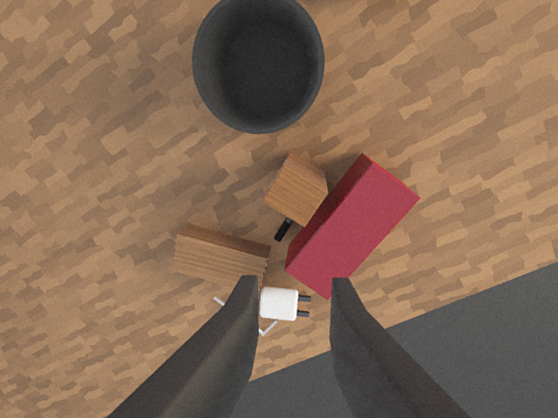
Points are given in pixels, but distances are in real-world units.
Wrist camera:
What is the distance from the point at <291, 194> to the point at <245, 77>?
13.9 cm
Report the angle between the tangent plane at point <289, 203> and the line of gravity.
90 degrees
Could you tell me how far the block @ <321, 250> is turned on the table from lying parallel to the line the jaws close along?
55 degrees
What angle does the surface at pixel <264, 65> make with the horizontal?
0 degrees
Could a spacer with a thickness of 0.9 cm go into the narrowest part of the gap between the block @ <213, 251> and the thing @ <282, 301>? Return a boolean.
False
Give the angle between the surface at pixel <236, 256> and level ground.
1 degree
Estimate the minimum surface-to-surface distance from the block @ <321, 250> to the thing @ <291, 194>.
1.6 cm
